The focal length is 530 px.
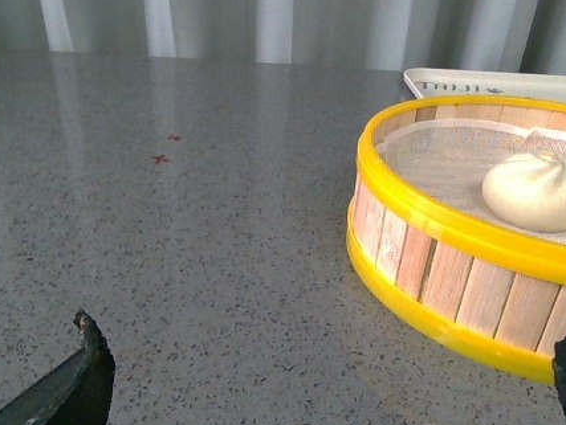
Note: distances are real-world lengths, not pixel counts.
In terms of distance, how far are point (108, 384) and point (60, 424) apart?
0.017 metres

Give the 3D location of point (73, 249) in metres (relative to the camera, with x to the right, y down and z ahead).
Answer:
(-0.121, 0.022, 0.304)

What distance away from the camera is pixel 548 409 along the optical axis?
0.216 meters

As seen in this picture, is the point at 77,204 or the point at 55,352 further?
the point at 77,204

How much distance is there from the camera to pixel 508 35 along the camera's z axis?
2.345 feet

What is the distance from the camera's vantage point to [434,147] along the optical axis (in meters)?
0.379

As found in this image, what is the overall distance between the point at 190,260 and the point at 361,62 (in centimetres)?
53.8

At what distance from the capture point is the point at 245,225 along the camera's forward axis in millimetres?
338

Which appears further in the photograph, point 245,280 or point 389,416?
point 245,280

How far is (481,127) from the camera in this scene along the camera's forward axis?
1.294ft

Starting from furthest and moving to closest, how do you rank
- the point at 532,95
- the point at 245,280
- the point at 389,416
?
the point at 532,95 → the point at 245,280 → the point at 389,416

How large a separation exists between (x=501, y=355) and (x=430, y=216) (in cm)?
7.0

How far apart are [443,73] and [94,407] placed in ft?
2.298

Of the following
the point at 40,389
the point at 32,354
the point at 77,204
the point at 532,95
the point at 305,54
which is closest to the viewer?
the point at 40,389

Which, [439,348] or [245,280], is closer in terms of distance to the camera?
[439,348]

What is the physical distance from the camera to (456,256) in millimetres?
228

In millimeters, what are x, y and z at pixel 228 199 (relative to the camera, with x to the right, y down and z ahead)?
(-38, -9, 369)

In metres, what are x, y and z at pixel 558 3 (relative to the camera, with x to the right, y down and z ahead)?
(0.374, -0.283, 0.732)

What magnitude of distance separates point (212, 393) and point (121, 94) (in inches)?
17.09

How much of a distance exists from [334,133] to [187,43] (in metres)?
0.316

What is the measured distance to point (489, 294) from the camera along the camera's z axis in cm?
22.4

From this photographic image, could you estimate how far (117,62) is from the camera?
2.280ft

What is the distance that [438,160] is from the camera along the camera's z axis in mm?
371
